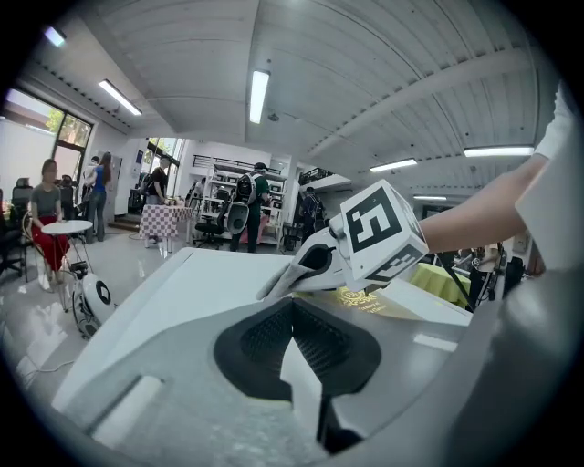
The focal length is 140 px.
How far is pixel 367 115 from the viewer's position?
1.749 meters

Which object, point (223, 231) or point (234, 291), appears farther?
point (223, 231)

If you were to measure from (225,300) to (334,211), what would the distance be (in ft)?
20.013

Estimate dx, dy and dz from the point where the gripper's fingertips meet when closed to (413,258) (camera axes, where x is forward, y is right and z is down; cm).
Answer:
(0.5, 12.0, -2.4)

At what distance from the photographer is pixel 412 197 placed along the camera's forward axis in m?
4.650

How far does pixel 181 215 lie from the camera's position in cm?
218.0

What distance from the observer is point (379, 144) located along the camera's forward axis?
8.577 ft

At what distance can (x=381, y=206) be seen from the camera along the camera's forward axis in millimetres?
121

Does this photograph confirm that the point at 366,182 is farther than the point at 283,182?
Yes

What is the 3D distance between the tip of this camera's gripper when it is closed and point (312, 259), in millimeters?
115

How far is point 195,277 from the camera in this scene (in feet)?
0.907

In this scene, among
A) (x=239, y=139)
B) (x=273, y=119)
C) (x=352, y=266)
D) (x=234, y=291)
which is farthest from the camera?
(x=239, y=139)

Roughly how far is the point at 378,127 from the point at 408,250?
128.87 inches

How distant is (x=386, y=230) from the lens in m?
0.111

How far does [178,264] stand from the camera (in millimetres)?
302

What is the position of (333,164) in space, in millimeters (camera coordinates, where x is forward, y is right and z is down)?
(4382, 1443, -2298)

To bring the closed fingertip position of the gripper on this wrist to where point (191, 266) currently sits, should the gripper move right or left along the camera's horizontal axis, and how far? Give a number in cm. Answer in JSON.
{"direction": "left", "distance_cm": 27.8}

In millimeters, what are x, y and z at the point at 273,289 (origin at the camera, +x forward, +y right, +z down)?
(208, -29, 94)

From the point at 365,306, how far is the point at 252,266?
0.332 m

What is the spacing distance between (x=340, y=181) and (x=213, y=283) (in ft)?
19.452

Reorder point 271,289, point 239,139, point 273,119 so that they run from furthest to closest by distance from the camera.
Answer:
1. point 239,139
2. point 273,119
3. point 271,289

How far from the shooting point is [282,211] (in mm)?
3725

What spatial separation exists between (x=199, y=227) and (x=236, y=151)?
5.761 metres

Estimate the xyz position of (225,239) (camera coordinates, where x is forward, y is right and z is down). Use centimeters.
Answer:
(336.5, -170.6, 22.0)

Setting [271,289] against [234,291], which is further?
[234,291]

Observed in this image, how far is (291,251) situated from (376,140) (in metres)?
3.463

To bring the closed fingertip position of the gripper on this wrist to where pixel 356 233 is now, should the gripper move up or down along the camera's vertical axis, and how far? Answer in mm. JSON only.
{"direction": "up", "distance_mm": 51}
